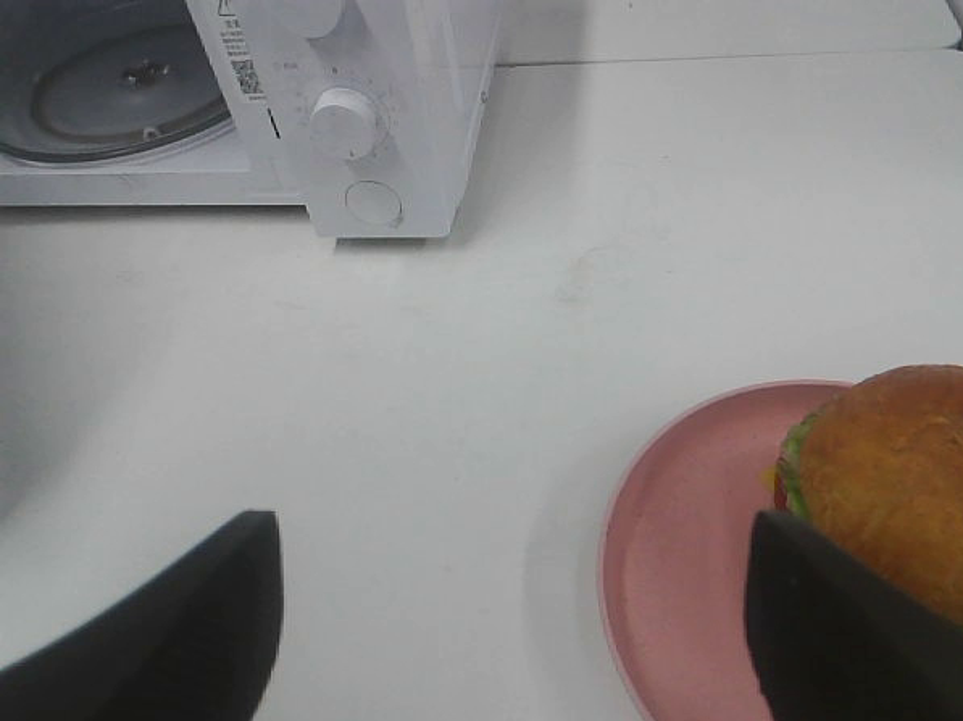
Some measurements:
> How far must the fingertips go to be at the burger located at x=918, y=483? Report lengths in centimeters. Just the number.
18.1
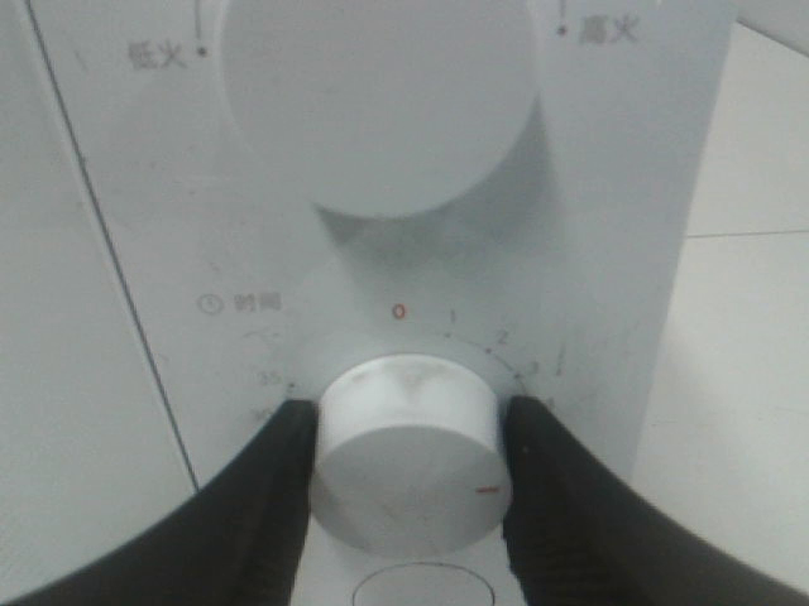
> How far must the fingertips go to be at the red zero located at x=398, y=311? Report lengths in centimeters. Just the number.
2.7
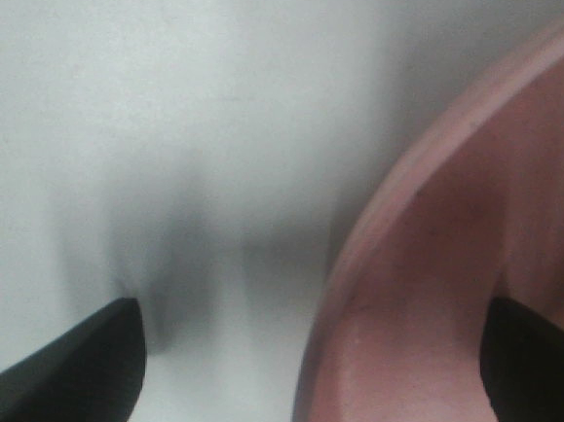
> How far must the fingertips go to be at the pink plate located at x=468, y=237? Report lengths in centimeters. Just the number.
4.4
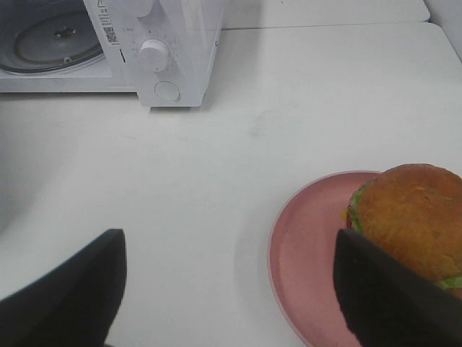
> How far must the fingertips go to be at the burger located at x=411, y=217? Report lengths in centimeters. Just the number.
18.2
